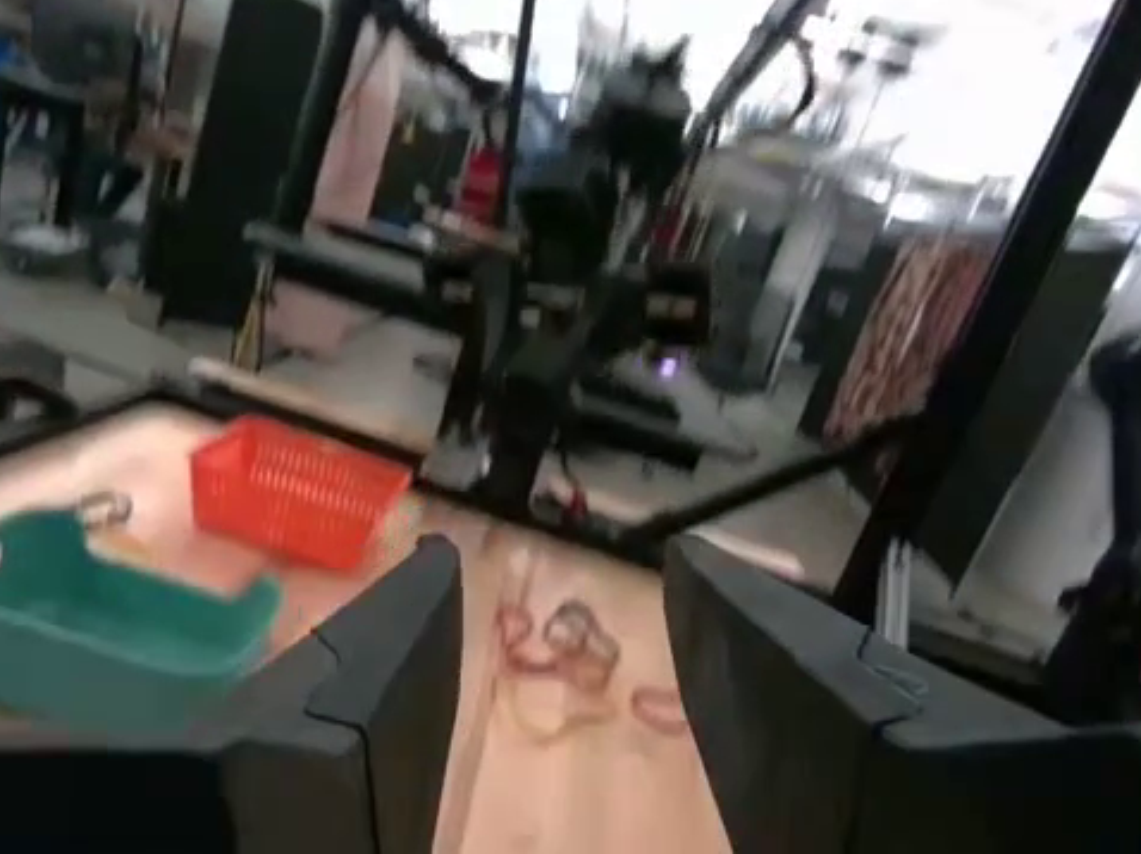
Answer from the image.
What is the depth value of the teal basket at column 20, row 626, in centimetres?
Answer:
33.4 cm.
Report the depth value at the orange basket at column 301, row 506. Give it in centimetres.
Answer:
55.7 cm.
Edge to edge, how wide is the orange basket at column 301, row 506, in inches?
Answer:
5.6 in.
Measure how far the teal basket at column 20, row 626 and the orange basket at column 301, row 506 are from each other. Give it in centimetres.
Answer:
23.5 cm.
